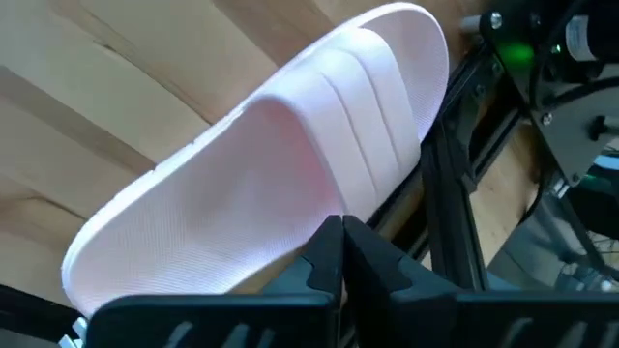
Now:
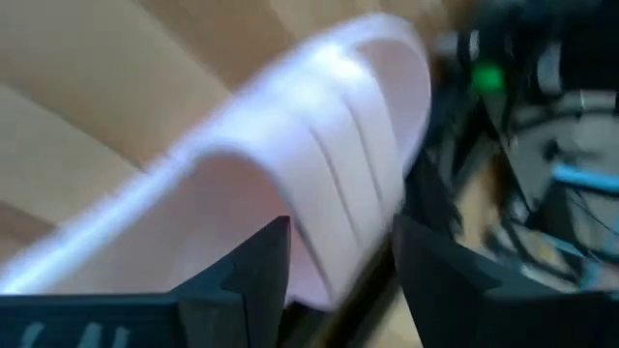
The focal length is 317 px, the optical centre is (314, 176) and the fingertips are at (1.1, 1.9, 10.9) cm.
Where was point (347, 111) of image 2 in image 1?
[363, 72]
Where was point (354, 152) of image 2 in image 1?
[369, 107]
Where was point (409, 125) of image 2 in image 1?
[427, 96]
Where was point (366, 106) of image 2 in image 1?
[380, 70]
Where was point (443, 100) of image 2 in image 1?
[465, 74]
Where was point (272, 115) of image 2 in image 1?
[302, 74]
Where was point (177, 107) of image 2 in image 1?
[238, 78]
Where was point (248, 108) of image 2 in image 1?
[285, 72]
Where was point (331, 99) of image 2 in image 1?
[349, 61]
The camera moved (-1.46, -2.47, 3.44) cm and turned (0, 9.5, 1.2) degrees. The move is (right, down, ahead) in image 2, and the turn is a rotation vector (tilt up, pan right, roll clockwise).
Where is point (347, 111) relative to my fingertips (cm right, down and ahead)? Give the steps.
Same point in image 1: (363, 72)
Lens distortion: small
Corrected for the turn = (363, 72) rotated by (0, -9.5, -1.2) degrees = (308, 73)
Disparity in x = 308 - 347 = -39 px
Pixels from centre = 308 - 314 = -6 px
Depth = (focal length × move right - pixels from centre × move ahead) / disparity = (317 × (-1.46) - (-6) × 3.44) / (-39) = (-462.82 - (-20.64)) / (-39) = -442.18 / (-39) = 11.3 cm
Right of the camera = (x - centre x) × depth / focal length = (347 - 314) × 11.3 / 317 = 1.2 cm
Down from the camera = (y - centre y) × depth / focal length = (111 - 176) × 11.3 / 317 = -2.3 cm
Offset = (right, down, depth) - fingertips = (1.2, -2.3, 11.3) - (1.1, 1.9, 10.9) = (0.1, -4.2, 0.4) cm
Would closing now pinch that exact spot? no
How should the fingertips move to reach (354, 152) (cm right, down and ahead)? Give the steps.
Same point in image 1: (369, 107)
Lens distortion: small
Corrected for the turn = (369, 107) rotated by (0, -9.5, -1.2) degrees = (314, 107)
Disparity in y = 107 - 152 = -45 px
Pixels from centre = 107 - 176 = -69 px
Depth = (focal length × move down - pixels from centre × move ahead) / disparity = (317 × (-2.47) - (-69) × 3.44) / (-45) = (-782.99 - (-237.36)) / (-45) = -545.63 / (-45) = 12.1 cm
Right of the camera = (x - centre x) × depth / focal length = (354 - 314) × 12.1 / 317 = 1.5 cm
Down from the camera = (y - centre y) × depth / focal length = (152 - 176) × 12.1 / 317 = -0.9 cm
Offset = (right, down, depth) - fingertips = (1.5, -0.9, 12.1) - (1.1, 1.9, 10.9) = (0.4, -2.8, 1.2) cm
Would closing now pinch that exact spot? no
